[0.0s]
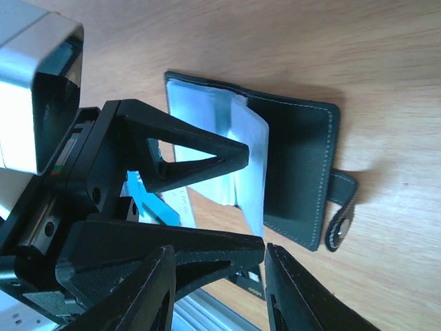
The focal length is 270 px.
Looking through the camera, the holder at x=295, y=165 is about 168mm away.
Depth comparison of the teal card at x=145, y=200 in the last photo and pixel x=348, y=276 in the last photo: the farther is the teal card at x=145, y=200 in the last photo.
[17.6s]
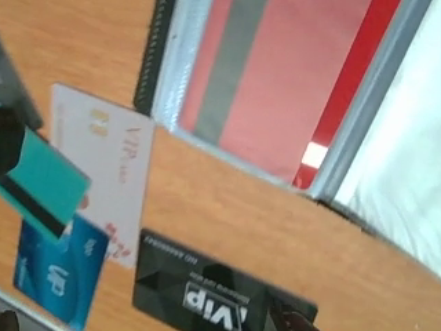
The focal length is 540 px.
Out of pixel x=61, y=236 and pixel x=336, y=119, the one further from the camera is pixel x=61, y=236.
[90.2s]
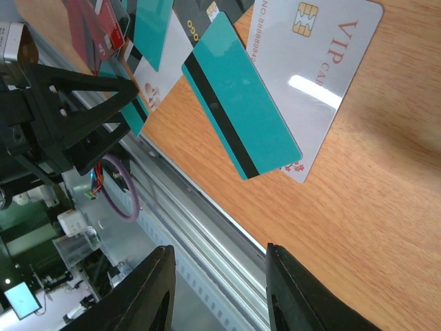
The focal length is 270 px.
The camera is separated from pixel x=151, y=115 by 238mm.
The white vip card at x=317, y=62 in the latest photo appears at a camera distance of 112mm.
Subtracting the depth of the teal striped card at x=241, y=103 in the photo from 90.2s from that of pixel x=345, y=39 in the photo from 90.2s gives -53mm.
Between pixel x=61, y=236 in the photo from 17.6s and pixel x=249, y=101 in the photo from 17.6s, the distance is 142mm.
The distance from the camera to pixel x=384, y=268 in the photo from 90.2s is 128mm.
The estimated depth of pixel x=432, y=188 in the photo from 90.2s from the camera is 99mm.
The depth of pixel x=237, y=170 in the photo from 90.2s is 181mm.
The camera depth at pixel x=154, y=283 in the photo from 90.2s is 73mm.
